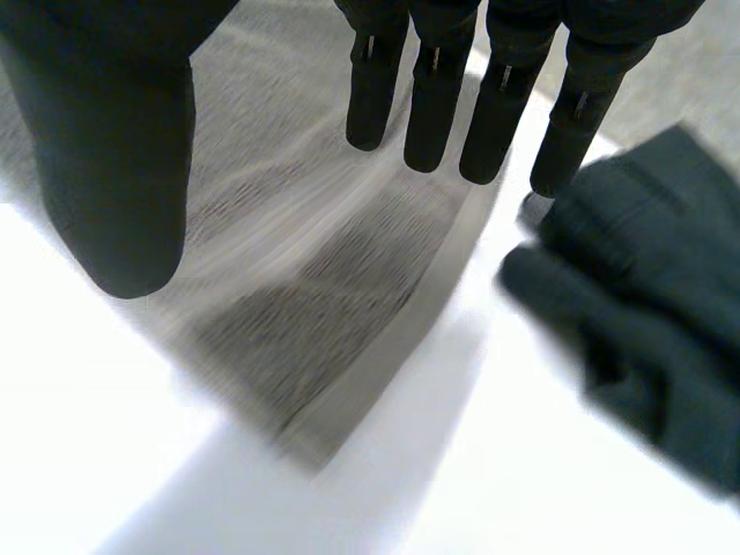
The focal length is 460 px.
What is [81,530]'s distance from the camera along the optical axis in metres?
0.126

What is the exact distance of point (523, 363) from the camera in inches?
8.44

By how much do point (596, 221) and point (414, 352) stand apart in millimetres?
125

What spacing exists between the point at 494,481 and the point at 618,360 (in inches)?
3.34

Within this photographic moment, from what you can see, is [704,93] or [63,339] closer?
[63,339]

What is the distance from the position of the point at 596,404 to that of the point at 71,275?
0.229 metres

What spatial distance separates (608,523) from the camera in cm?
18.3

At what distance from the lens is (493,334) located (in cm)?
21.9

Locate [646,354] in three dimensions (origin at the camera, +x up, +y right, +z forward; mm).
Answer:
(-36, 126, 202)

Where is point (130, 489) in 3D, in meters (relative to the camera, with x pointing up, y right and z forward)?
(-0.064, -0.070, 0.134)

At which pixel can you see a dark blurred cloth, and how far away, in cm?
(648, 313), 21.7 cm

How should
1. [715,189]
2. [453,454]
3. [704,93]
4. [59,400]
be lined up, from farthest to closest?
[704,93] > [715,189] > [453,454] > [59,400]

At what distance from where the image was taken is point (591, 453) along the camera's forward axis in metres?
0.198

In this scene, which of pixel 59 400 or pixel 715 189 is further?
pixel 715 189

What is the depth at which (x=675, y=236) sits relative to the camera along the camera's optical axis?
0.231 metres

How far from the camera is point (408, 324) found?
0.205m

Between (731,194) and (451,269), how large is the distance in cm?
22.4

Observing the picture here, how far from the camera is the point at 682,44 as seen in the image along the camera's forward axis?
1.595ft
